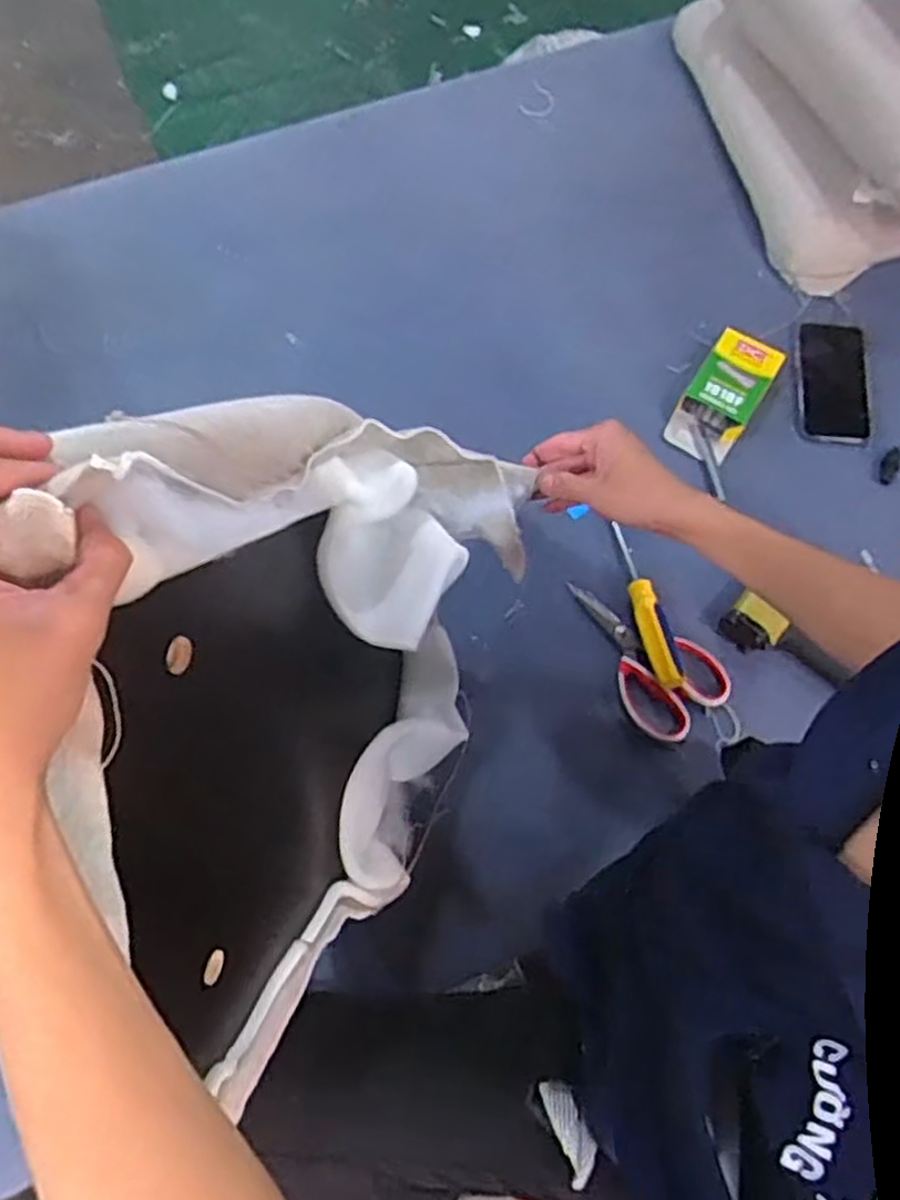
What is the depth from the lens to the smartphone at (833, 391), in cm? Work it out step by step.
Edge pixels: (832, 324), (835, 443)
Actual size across the view ≈ 13.2 cm
Size in the image = √((835 − 832)² + (443 − 324)²) = 119 px
Focal length ≈ 810 px
Depth = focal length × actual size / size in the image = 810 × 13.2 / 119 = 89.8 cm
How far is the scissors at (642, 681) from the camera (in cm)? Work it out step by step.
Edge pixels: (567, 586), (735, 733)
Actual size across the view ≈ 22.7 cm
Size in the image = √((735 − 567)² + (733 − 586)²) = 223 px
Depth = focal length × actual size / size in the image = 810 × 22.7 / 223 = 82.5 cm
